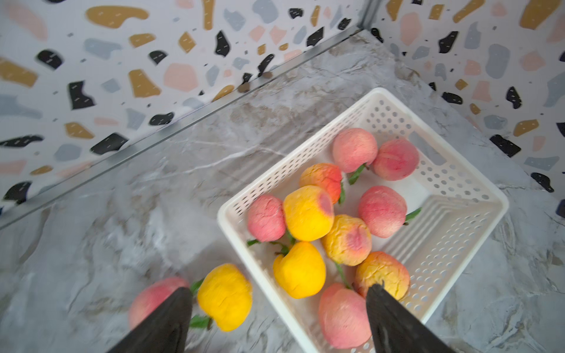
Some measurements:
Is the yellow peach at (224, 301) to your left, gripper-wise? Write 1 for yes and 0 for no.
1
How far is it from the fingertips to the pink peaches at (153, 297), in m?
0.215 m.
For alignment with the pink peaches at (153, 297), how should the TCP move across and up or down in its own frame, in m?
Left by 0.148 m, down by 0.129 m.
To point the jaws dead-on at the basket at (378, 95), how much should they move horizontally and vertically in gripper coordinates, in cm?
Right by 17.0 cm, up by 6.2 cm.
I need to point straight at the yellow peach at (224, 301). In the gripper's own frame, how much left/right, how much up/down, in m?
Left by 0.065 m, down by 0.138 m.
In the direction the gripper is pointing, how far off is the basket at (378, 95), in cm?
30.1 cm.
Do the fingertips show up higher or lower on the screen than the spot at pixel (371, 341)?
Higher.
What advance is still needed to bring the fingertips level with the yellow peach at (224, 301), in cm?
9.1 cm.
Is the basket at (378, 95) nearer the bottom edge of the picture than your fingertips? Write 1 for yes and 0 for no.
0.
